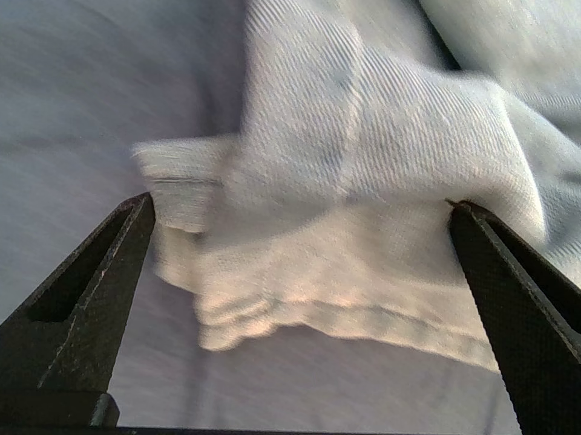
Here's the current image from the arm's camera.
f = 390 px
For the log: distance between the pale hem located at [346, 302] and the spot at pixel [197, 315]? Answer in a sentence.
In the real scene, the pale hem located at [346, 302] and the spot at pixel [197, 315] are separated by 6 cm, point to point.
If I'm looking through this camera, how far away is the spot at pixel [290, 275]? Answer in a sentence.
The z-distance from the camera to the spot at pixel [290, 275] is 14 cm.
I need to know which of the spot at pixel [249, 275] and the spot at pixel [84, 287] is farther from the camera. Answer in a sentence.
In terms of distance to the camera, between the spot at pixel [249, 275] and the spot at pixel [84, 287] the larger belongs to the spot at pixel [249, 275].
How far does the camera sit from the pale hem located at [346, 302]? Answer in a sentence.
The pale hem located at [346, 302] is at a depth of 16 cm.
